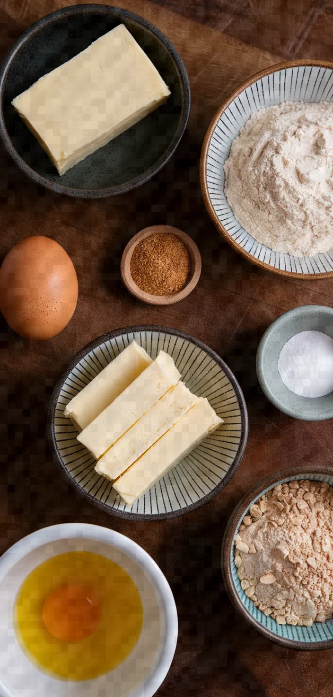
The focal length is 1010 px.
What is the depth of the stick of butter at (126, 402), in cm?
54.9
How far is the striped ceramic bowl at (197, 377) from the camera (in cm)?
55.9
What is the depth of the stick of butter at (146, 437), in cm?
54.9
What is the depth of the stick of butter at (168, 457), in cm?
54.9
